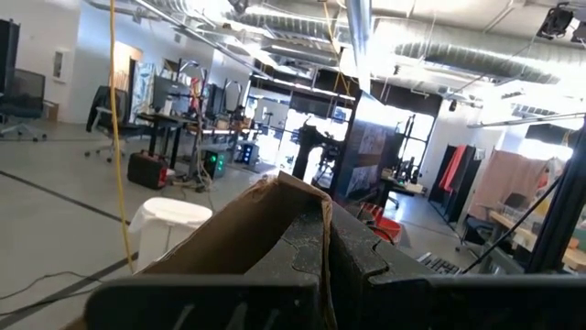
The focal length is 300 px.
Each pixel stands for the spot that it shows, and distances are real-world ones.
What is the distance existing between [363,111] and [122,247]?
236.7 cm

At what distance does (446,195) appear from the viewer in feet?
18.883

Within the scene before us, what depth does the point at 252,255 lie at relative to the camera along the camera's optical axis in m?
0.105

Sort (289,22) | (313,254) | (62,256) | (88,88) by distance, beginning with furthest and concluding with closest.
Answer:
(88,88) > (289,22) > (62,256) > (313,254)

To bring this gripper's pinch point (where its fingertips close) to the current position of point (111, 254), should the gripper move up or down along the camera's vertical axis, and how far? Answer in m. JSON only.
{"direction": "down", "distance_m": 0.660}

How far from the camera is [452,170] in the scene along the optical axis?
224.42 inches

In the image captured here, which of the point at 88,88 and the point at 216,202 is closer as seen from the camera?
the point at 216,202

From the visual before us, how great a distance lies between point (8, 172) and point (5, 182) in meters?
0.288

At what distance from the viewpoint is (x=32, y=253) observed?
208.3 cm

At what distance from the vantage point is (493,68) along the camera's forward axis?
3.852 meters

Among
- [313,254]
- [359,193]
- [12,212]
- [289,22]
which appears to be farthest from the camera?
[289,22]

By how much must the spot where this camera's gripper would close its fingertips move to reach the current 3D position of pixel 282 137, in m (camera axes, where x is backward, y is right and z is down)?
(-5.562, -0.256, -0.604)

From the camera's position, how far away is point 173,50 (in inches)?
225.30

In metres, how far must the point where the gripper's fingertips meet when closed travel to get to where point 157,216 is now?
1.945

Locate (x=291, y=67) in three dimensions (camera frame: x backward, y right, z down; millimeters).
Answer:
(-5768, -73, -1952)

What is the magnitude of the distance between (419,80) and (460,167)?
1.839 m

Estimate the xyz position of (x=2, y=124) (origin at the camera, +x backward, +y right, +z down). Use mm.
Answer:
(-4268, -4258, -631)

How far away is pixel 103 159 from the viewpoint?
440.3cm

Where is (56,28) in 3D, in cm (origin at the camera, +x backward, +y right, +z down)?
(-502.2, -409.5, -237.6)

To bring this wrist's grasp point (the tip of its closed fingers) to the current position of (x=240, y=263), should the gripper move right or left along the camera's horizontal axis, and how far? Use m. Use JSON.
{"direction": "left", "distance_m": 0.029}

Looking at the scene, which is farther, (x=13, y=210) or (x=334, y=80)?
(x=334, y=80)

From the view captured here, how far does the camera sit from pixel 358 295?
6.4 cm

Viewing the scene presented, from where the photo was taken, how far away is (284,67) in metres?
5.731

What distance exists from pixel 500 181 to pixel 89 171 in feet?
18.626

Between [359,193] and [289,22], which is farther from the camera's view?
[289,22]

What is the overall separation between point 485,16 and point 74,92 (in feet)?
21.180

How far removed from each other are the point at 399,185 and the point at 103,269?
292.5 centimetres
